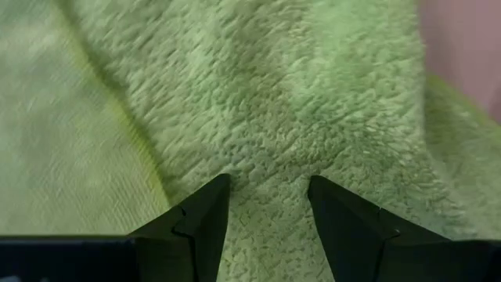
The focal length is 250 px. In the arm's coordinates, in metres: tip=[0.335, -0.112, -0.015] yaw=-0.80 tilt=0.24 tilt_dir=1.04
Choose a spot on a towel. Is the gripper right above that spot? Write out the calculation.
Towel: pixel (266, 169)
Going straight down, the gripper lands at: (275, 185)
Error right in the picture: about -0.004 m
Error up in the picture: about 0.007 m
Picture right, in the arm's axes = (cos(yaw), sin(yaw)) = (cos(-0.80), sin(-0.80)) = (0.697, -0.717)
Picture up, in the arm's axes = (-sin(yaw), cos(yaw)) = (0.717, 0.697)
Move = error right * picture right + error up * picture up = -0.004 * (0.697, -0.717) + 0.007 * (0.717, 0.697) = (0.002, 0.008) m
Goal = tip + move = (0.335, -0.112) + (0.002, 0.008) = (0.337, -0.104) m
Distance to move = sqrt(0.002^2 + 0.008^2) = 0.008 m
Lined up (within 0.02 m)? 0.008 < 0.02, so yes
